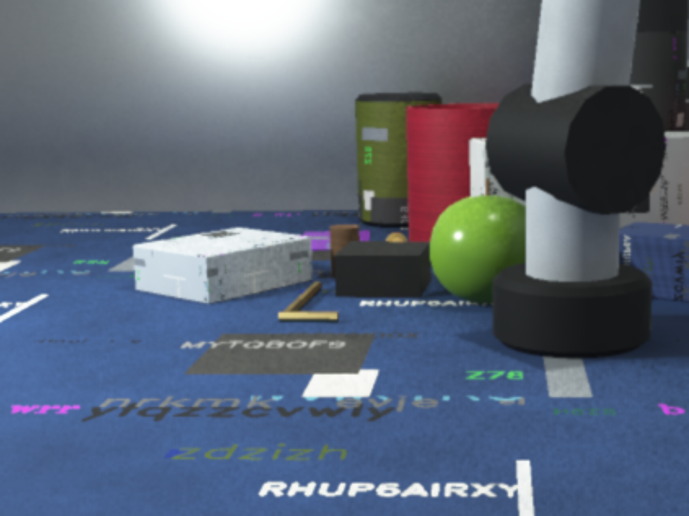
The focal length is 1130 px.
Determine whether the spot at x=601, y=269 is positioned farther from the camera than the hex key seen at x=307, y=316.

no

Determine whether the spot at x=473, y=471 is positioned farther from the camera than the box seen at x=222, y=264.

no

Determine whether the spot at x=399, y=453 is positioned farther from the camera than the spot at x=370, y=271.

no

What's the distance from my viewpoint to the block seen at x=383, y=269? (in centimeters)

Its depth is about 68.0 centimeters.

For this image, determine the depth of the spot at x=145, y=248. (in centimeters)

Around 71.4 centimeters.

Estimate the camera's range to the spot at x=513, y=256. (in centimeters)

The spot at x=513, y=256 sits about 62.6 centimeters away.

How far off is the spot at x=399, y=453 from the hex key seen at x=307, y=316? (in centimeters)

Just about 21.7 centimeters.

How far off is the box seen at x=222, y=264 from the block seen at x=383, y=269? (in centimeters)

Best guess: 9.6 centimeters.

